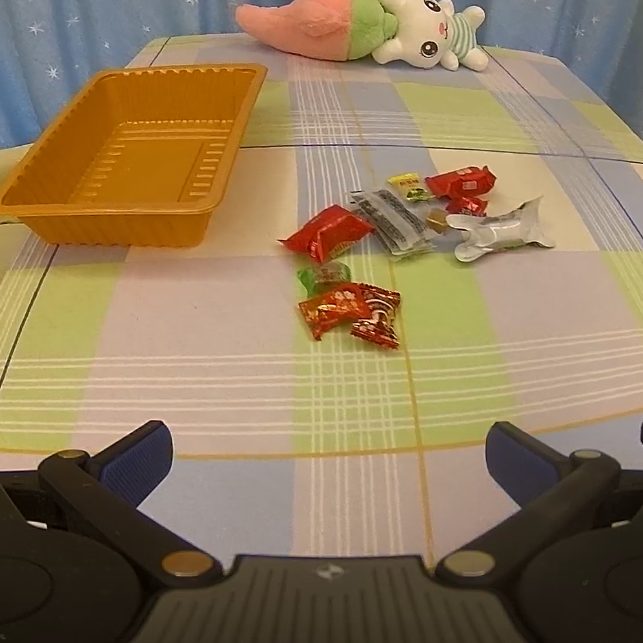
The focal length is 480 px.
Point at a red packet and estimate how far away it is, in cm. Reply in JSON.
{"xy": [327, 231], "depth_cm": 37.3}
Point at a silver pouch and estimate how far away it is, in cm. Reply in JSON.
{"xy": [501, 230], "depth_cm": 39.7}
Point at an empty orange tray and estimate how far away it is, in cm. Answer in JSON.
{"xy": [110, 226], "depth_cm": 36.0}
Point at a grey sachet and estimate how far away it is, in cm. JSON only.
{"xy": [394, 218], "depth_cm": 39.7}
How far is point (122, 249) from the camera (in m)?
0.392
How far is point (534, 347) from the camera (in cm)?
34.2
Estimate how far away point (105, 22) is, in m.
0.774
